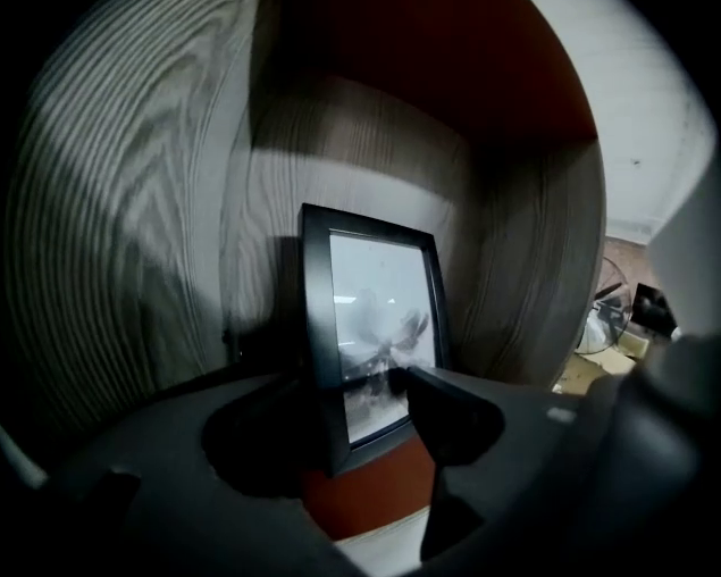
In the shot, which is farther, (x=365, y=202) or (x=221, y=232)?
(x=365, y=202)

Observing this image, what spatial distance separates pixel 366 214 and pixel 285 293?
3.49 inches

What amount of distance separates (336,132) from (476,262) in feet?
0.649

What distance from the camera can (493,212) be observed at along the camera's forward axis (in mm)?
161

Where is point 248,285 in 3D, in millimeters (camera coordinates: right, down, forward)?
(-82, -2, 112)

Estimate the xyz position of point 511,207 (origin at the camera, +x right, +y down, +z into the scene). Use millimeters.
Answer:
(164, -88, 140)

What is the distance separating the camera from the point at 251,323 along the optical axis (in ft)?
0.382

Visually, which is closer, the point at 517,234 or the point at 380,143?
the point at 380,143

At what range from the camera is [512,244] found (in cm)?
14.4

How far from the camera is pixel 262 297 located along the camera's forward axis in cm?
11.8

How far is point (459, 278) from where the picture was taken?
184 millimetres

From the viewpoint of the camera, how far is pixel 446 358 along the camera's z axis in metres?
0.119

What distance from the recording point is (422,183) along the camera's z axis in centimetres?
14.0

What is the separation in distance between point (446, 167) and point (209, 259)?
0.694 ft

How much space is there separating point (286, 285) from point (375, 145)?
0.134m

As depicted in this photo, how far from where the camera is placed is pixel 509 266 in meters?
0.149

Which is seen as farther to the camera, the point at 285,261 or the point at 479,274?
the point at 479,274

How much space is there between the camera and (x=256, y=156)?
9.2 centimetres

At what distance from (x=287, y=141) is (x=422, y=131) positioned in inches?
4.97

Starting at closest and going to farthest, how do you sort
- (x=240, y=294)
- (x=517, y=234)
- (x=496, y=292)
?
(x=240, y=294) → (x=517, y=234) → (x=496, y=292)

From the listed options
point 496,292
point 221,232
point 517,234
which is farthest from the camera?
point 496,292

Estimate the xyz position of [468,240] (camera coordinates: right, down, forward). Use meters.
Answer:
(0.124, -0.055, 0.174)

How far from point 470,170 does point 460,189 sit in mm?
33
